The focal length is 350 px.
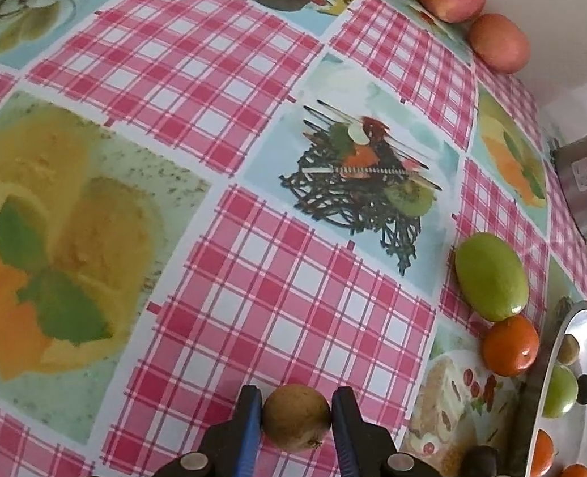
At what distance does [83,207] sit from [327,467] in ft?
0.488

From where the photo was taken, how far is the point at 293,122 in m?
0.172

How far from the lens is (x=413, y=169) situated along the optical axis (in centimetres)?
19.9

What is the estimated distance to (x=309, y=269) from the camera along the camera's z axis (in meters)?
0.151

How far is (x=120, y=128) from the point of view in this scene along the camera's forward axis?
13.5 cm

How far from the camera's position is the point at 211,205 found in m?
0.141

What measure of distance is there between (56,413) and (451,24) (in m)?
0.474

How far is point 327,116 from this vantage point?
183mm

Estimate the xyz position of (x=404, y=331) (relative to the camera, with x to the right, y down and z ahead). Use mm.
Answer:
(55, 45, 162)

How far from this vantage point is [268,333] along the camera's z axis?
13.5cm

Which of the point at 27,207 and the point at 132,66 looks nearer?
the point at 27,207

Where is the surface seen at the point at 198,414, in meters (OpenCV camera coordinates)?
(-0.036, 0.064, 0.113)

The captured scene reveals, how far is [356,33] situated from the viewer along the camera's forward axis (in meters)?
0.222

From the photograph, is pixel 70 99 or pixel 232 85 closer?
pixel 70 99

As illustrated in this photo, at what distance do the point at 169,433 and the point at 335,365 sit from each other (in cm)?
7.5

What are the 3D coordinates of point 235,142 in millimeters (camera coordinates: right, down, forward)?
(-26, -45, 155)

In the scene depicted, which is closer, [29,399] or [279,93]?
[29,399]

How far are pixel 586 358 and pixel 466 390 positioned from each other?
0.208 m

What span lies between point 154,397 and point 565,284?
344 millimetres

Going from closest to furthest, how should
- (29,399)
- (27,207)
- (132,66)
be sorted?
(29,399)
(27,207)
(132,66)

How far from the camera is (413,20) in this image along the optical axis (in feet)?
0.893

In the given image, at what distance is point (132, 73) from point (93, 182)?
6.3 cm

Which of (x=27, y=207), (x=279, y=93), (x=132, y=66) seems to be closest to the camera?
(x=27, y=207)
